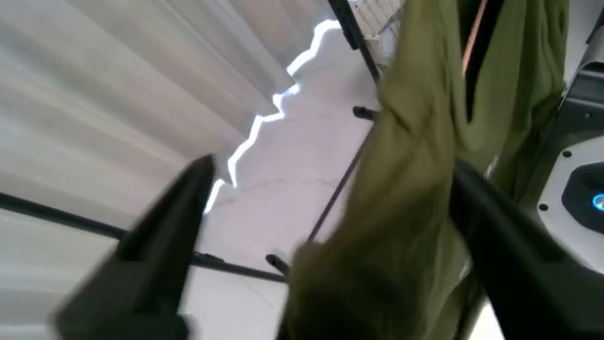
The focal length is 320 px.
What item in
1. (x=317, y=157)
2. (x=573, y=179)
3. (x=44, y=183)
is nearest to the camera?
(x=573, y=179)

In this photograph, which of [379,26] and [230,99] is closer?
[379,26]

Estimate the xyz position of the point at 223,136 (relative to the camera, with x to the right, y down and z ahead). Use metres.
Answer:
(-0.372, -0.160, 1.506)

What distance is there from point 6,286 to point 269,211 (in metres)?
0.96

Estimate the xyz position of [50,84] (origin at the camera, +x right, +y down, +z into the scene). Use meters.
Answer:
(-0.768, -0.261, 0.953)

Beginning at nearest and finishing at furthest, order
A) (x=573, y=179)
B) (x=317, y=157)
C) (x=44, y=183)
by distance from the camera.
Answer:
(x=573, y=179)
(x=44, y=183)
(x=317, y=157)

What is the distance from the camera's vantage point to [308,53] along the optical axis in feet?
5.44

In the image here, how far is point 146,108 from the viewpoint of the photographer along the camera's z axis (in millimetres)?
1196

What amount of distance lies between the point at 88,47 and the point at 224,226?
2.873ft

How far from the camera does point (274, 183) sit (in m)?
1.45

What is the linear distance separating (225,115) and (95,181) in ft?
1.94

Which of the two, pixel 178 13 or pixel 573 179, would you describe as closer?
pixel 573 179

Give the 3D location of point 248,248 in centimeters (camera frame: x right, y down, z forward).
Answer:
(-23.0, 34.2, 137.1)

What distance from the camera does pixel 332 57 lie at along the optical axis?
62.53 inches

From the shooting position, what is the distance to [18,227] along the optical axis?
39.62 inches

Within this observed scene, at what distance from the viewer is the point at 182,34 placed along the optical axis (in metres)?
1.17

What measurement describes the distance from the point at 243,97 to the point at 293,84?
0.28 metres

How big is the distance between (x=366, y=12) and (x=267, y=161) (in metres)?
0.78

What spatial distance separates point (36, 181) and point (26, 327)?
55.3 centimetres

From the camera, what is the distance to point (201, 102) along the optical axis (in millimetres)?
1351

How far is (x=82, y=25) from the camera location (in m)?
0.95

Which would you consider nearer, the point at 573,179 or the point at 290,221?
the point at 573,179

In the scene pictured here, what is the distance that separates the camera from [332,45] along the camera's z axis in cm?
162.1
